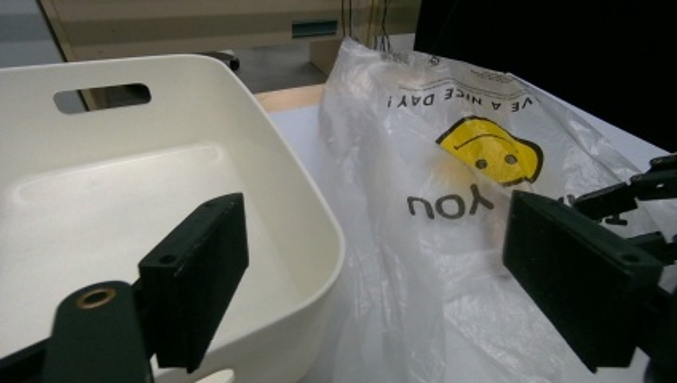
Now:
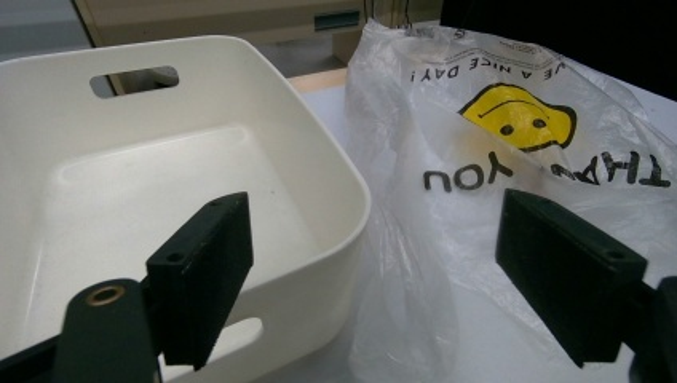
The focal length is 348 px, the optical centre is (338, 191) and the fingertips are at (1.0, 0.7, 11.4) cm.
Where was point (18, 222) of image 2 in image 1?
out of view
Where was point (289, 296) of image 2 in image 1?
[264, 347]
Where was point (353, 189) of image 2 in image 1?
[326, 226]
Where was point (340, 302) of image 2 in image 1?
[314, 343]
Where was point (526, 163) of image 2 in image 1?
[503, 197]
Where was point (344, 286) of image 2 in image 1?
[319, 331]
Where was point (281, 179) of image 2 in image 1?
[256, 203]
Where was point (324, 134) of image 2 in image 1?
[295, 162]
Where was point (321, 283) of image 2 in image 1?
[297, 332]
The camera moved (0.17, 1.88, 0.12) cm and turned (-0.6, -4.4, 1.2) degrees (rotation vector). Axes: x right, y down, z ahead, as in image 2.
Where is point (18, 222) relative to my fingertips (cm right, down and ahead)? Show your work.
In image 1: out of view, so can't triangulate
Depth by eye ≈ 24.0 cm
Right of the camera ≈ -22.4 cm
Down from the camera ≈ 2.2 cm
Offset = (right, down, depth) - fingertips = (-22.4, 2.2, 24.0) - (1.0, 0.7, 11.4) = (-23.4, 1.5, 12.6) cm
If I closed now, would that point be between the fingertips? no
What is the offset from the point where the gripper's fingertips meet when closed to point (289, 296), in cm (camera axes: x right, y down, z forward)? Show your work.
In image 1: (264, 347)
Lens distortion: small
Corrected for the turn = (264, 347) rotated by (0.6, 4.4, -1.2) degrees = (295, 342)
Parallax in y = 342 - 296 = 46 px
Pixels from centre = 342 - 191 = 151 px
Depth = (focal length * move down - pixels from centre * move ahead) / parallax = (348 * 1.88 - 151 * 0.12) / 46 = (654.24 - 18.12) / 46 = 636.12 / 46 = 13.8 cm
Right of the camera = (x - centre x) * depth / focal length = (289 - 338) * 13.8 / 348 = -1.9 cm
Down from the camera = (y - centre y) * depth / focal length = (296 - 191) * 13.8 / 348 = 4.2 cm
Offset = (right, down, depth) - fingertips = (-1.9, 4.2, 13.8) - (1.0, 0.7, 11.4) = (-2.9, 3.5, 2.4) cm
If I closed now, would that point be between the fingertips? no
